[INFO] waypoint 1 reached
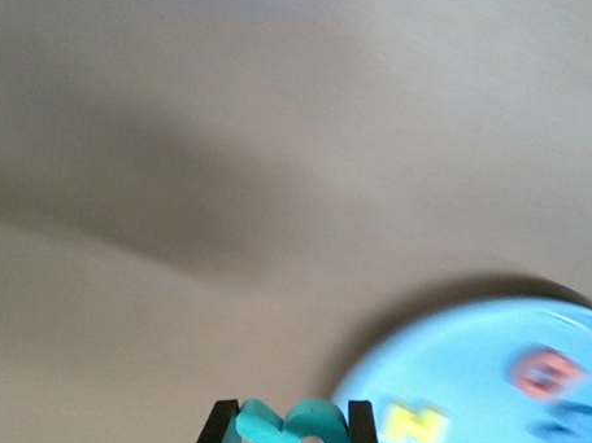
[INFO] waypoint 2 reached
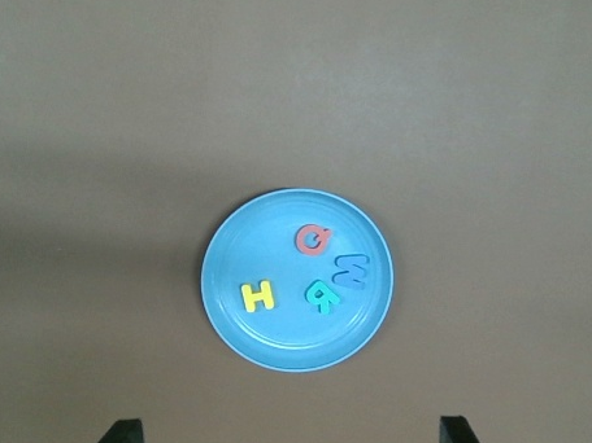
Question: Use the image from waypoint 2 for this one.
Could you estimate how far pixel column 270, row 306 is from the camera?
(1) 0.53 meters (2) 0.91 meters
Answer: (1) 0.53 meters

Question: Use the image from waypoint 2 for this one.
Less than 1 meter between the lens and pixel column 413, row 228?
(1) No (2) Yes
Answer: (2) Yes

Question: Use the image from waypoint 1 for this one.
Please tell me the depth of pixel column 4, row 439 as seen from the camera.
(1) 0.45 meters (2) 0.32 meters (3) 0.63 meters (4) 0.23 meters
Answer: (2) 0.32 meters

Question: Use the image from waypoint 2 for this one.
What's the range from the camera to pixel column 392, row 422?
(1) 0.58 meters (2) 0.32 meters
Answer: (1) 0.58 meters

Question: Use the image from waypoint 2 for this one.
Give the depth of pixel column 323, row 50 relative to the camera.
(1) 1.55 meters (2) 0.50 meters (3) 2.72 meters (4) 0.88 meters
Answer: (2) 0.50 meters

